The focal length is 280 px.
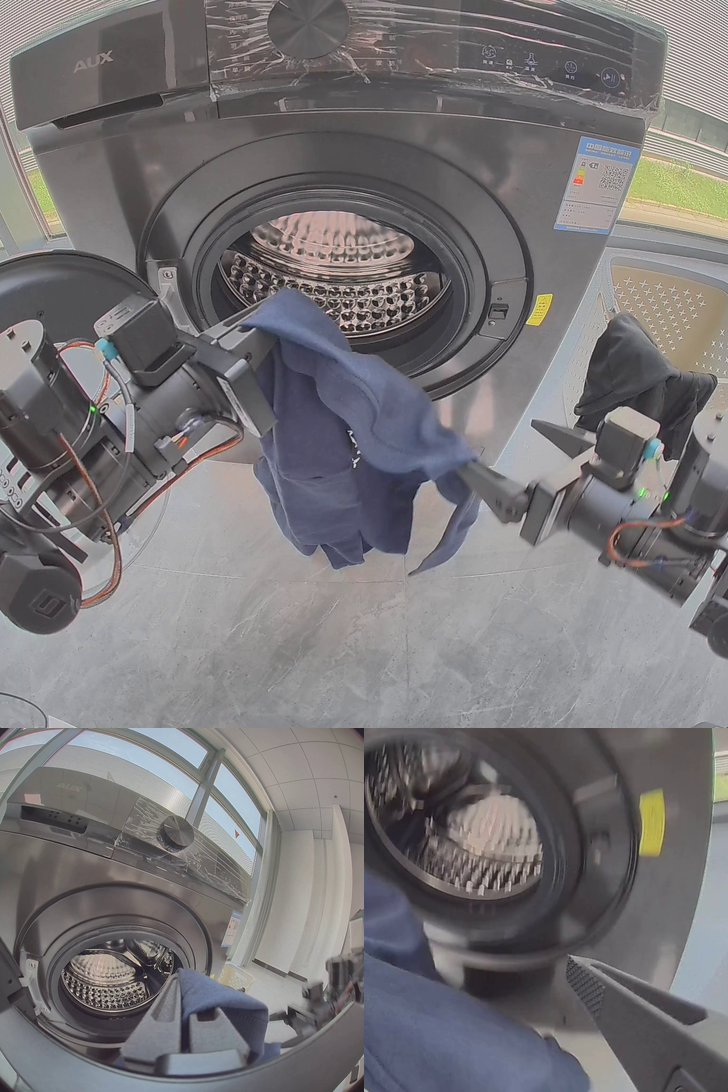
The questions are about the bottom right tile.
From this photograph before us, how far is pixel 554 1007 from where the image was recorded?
52.2 centimetres

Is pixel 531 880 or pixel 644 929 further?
pixel 531 880

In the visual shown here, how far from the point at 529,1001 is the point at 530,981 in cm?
7.1

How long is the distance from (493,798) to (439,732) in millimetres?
367

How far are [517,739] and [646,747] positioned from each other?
102mm

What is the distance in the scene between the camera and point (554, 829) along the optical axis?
25.9 centimetres

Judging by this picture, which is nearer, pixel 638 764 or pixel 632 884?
pixel 638 764

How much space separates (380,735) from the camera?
19.4 cm

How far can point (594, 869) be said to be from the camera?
28.8 centimetres

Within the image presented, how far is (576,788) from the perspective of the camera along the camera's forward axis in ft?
0.74

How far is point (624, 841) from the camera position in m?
0.26

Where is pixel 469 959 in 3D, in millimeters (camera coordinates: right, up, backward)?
(-122, -85, -465)

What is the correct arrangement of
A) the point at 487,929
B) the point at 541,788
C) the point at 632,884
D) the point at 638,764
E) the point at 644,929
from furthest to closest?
the point at 487,929 > the point at 644,929 > the point at 632,884 > the point at 541,788 > the point at 638,764

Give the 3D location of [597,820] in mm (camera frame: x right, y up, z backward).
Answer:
(48, 75, -247)

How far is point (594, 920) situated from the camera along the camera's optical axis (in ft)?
1.12

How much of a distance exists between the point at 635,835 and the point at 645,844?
0.49 inches

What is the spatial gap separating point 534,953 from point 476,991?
0.673 ft

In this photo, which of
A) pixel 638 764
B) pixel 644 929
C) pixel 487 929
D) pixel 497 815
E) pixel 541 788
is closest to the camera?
pixel 638 764

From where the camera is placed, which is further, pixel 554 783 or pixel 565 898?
pixel 565 898

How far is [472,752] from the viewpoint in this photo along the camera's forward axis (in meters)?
0.20

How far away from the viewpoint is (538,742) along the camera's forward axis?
200 millimetres

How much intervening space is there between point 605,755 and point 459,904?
337 millimetres

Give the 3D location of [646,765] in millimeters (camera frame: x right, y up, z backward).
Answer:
(84, 101, -199)
